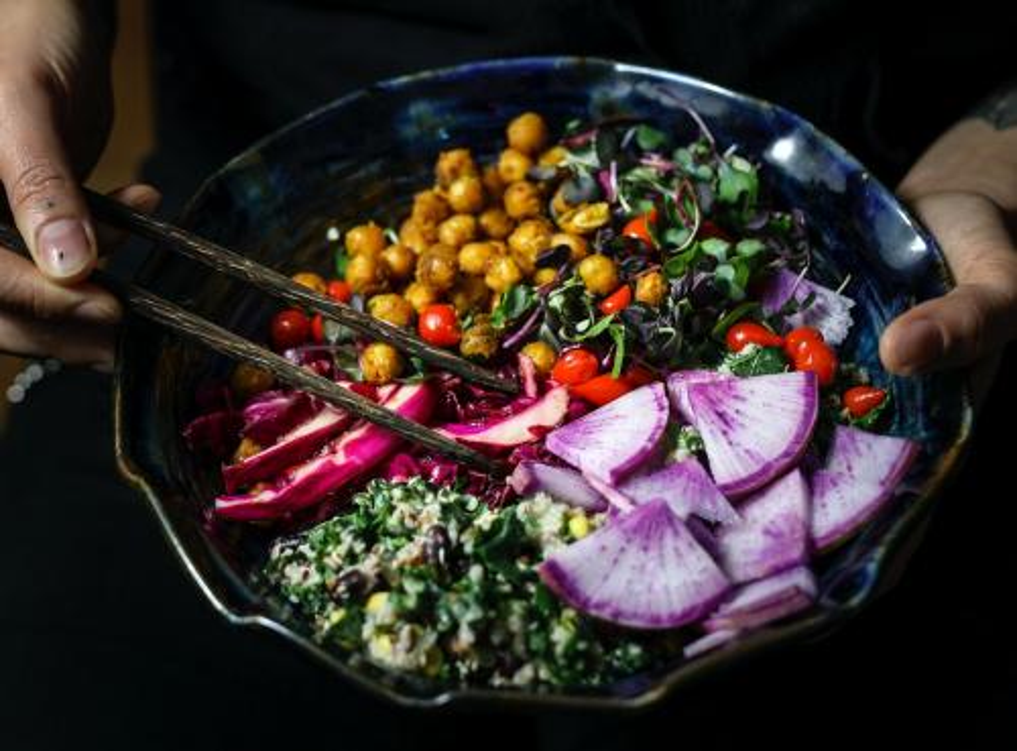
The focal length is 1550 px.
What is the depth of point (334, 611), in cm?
42.7
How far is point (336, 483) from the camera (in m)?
0.468
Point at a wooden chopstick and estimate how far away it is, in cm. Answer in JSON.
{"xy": [285, 287], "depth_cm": 47.1}
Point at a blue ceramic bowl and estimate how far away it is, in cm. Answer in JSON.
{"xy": [379, 180], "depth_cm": 54.7}
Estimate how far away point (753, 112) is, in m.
0.514
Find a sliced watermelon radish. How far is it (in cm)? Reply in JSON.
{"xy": [637, 572], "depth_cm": 42.4}
